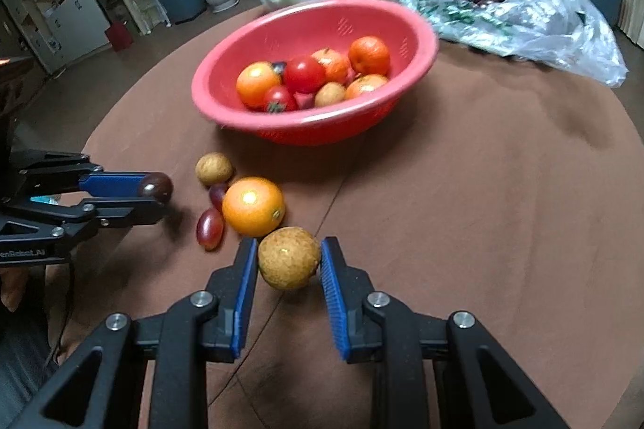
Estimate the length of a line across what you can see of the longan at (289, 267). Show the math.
Physical span ≈ 2.7 cm
Edges: (289, 226), (289, 290)
Span in the image = 290 - 226 = 64 px
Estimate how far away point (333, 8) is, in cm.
25.2
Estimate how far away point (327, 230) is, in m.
0.166
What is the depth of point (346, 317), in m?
0.074
